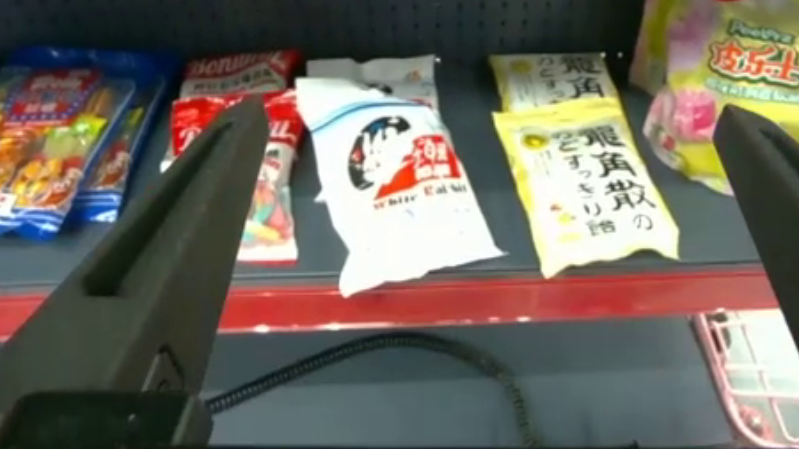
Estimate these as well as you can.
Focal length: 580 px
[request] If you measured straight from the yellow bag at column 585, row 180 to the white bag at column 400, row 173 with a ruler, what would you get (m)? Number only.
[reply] 0.161
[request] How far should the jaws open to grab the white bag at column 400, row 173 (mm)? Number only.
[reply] 117
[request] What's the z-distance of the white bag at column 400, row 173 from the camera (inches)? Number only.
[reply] 18.8
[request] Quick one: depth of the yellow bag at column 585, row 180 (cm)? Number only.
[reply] 50.7
